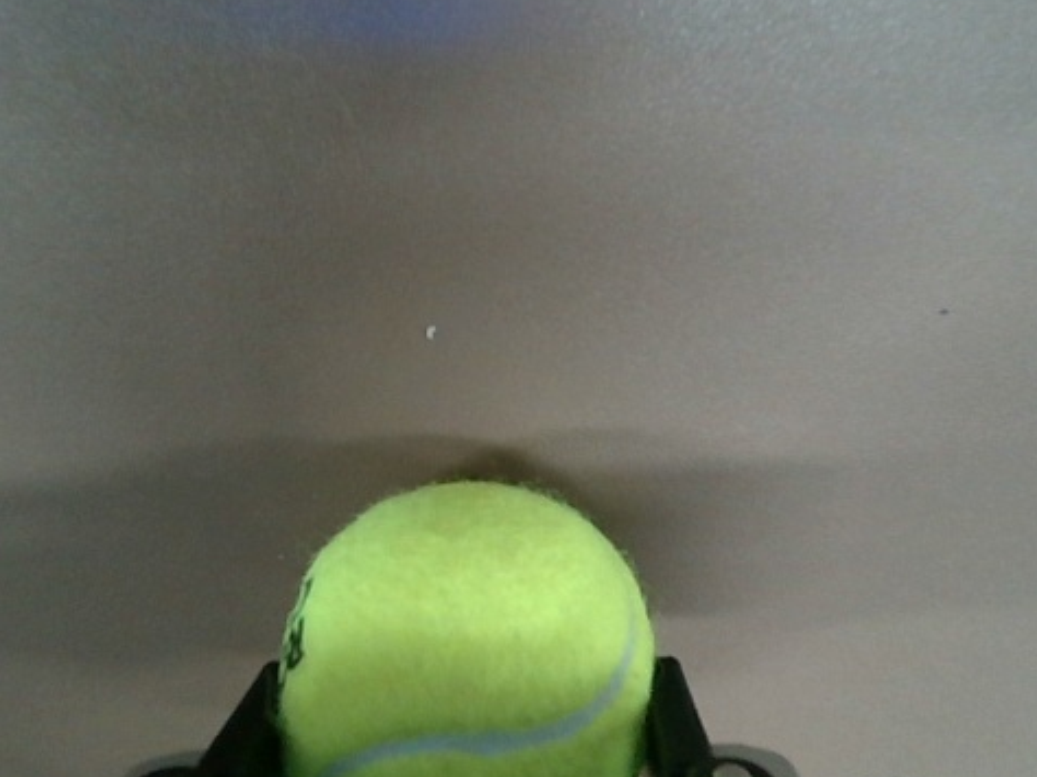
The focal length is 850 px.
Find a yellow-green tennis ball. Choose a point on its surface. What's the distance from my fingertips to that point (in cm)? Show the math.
Where the fingertips would meet: pixel (472, 697), depth: about 16.4 cm
Yellow-green tennis ball: pixel (467, 668), depth: about 12.3 cm
Ahead = object depth - fingertip depth = 12.3 - 16.4 = -4.1 cm
Right of the fingertips: about 0.2 cm
Down from the fingertips: about -1.9 cm
Total distance = sqrt(ahead^2 + right^2 + down^2) = sqrt((-4.1)^2 + 0.2^2 + (-1.9)^2) = 4.5 cm
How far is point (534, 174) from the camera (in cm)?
14.2
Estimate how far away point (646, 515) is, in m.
0.173
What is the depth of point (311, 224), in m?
0.144
